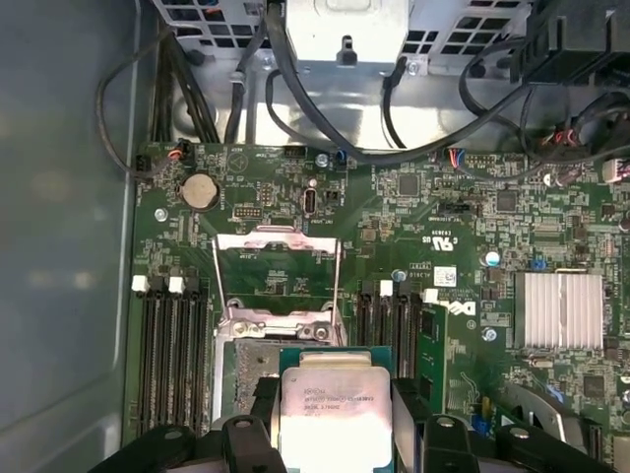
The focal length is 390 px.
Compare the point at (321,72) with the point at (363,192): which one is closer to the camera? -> the point at (321,72)
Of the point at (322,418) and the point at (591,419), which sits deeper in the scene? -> the point at (591,419)
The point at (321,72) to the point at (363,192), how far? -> about 8.6 cm
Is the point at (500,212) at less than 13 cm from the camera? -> no
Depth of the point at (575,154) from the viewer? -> about 22.6 cm
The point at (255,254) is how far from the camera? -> about 23.0 cm
